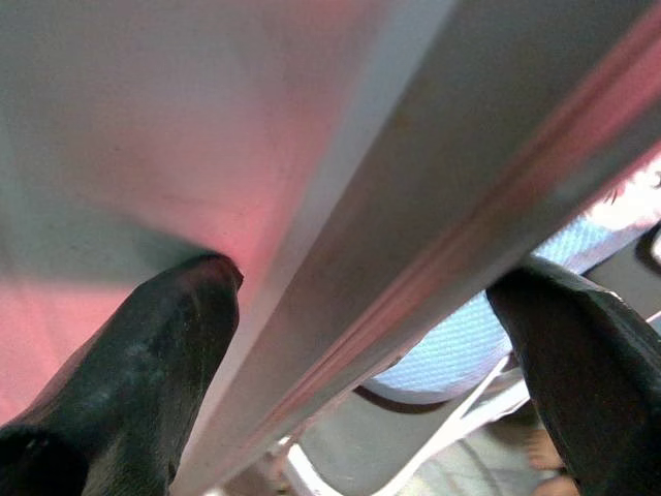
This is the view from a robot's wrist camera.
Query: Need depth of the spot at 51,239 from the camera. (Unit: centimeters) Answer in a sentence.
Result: The depth of the spot at 51,239 is 8.8 cm.
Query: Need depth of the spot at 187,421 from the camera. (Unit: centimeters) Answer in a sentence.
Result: The depth of the spot at 187,421 is 7.5 cm.
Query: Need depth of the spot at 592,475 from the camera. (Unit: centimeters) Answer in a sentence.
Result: The depth of the spot at 592,475 is 6.7 cm.
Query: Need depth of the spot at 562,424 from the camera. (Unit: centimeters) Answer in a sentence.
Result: The depth of the spot at 562,424 is 7.4 cm.
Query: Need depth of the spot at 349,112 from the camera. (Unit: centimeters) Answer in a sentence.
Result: The depth of the spot at 349,112 is 7.0 cm.
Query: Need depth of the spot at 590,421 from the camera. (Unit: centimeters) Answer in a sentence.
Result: The depth of the spot at 590,421 is 6.8 cm.
